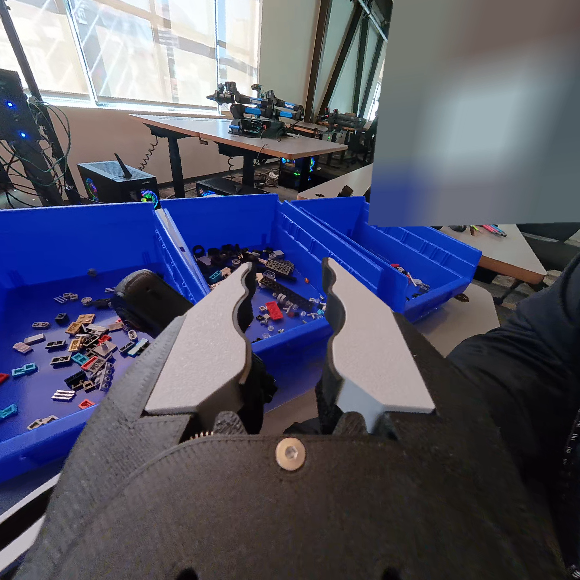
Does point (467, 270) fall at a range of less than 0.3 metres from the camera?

No.

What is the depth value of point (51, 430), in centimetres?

The distance from the camera to point (51, 430) is 17.1 centimetres.

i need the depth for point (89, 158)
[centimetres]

Point (89, 158) appears at a camera distance of 214.2 centimetres.

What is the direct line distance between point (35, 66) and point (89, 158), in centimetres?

Measured point to point, point (35, 66) and point (89, 158) are 60.1 centimetres apart.

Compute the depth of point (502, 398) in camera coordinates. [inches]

Seen from the camera, point (502, 398) lies at a depth of 8.9 inches.

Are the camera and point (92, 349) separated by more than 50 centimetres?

No.

